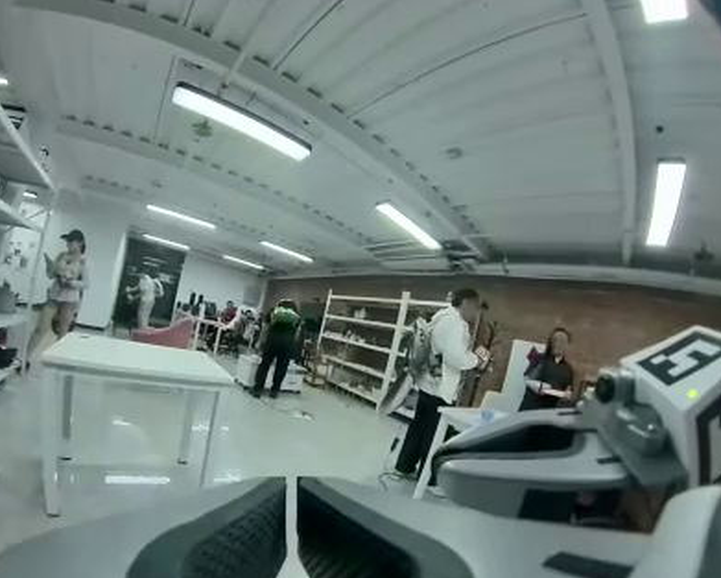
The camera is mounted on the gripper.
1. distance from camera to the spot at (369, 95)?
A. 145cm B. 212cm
B.
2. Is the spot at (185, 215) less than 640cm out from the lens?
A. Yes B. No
A.
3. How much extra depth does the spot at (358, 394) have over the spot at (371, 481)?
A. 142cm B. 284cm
B.
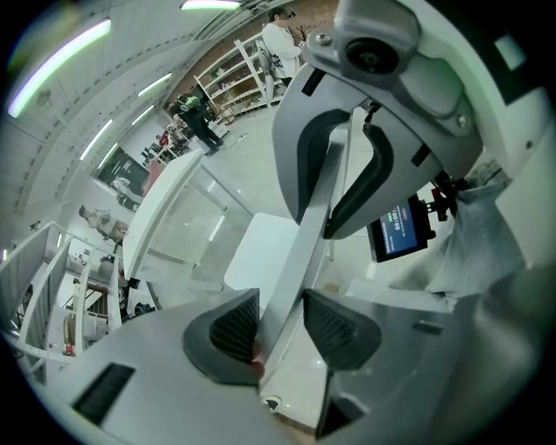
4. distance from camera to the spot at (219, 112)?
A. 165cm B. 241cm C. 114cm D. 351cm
D.
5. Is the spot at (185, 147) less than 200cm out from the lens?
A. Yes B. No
B.
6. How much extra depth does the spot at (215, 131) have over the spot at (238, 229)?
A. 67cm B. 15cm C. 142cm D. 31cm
C.
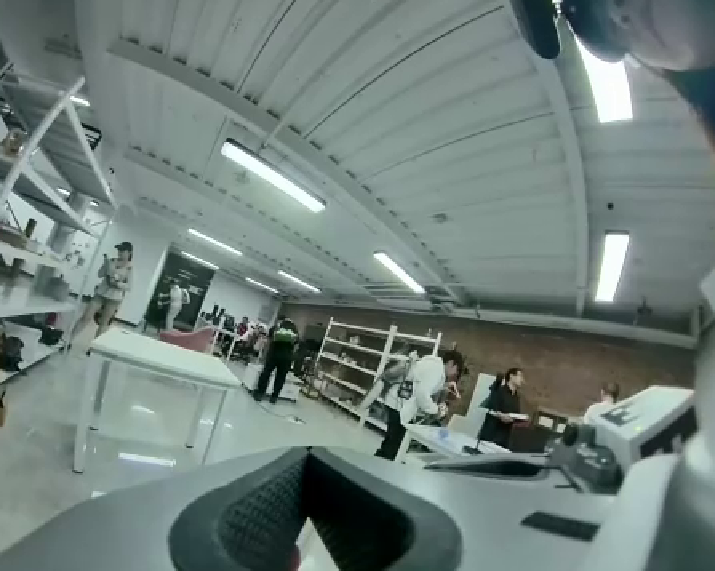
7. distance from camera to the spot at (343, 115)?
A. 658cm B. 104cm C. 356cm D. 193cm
D.
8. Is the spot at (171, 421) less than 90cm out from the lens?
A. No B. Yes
A.
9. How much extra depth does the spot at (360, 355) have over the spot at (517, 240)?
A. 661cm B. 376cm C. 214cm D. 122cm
C.
